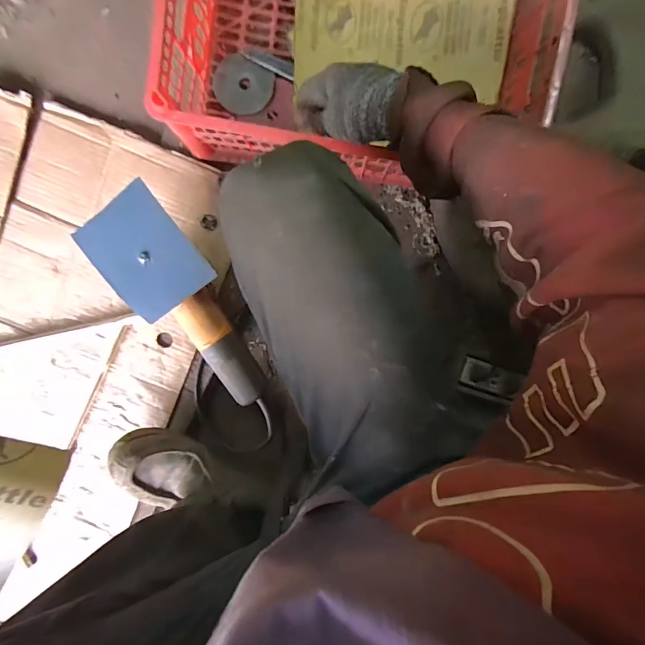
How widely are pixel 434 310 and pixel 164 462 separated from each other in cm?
46.3

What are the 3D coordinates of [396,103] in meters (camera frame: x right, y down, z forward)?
(0.068, -0.202, 0.358)

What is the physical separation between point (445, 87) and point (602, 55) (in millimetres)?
368

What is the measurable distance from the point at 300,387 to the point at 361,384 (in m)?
0.074

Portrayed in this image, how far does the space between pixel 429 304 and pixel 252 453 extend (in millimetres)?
359

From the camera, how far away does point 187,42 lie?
462 mm

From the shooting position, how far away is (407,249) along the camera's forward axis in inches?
23.84

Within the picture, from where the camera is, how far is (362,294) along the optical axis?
0.300 m

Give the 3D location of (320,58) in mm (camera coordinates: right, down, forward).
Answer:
(-3, -349, 512)

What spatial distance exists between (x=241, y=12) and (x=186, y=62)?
13.5cm

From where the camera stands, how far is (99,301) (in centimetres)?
57.4

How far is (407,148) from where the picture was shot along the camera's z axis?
0.367 m

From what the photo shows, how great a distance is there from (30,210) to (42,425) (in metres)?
0.321

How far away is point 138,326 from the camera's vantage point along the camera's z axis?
1.909 feet

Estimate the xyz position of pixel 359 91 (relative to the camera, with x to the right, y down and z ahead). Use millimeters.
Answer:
(37, -230, 386)

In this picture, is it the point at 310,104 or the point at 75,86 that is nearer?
the point at 310,104

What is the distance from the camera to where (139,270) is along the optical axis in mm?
485

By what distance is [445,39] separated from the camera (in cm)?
51.6

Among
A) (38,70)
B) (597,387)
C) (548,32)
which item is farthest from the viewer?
(38,70)

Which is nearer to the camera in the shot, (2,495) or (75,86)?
(2,495)

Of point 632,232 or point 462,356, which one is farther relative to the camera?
point 462,356

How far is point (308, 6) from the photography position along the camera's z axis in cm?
50.4

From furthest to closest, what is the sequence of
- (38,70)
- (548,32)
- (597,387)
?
(38,70) → (548,32) → (597,387)
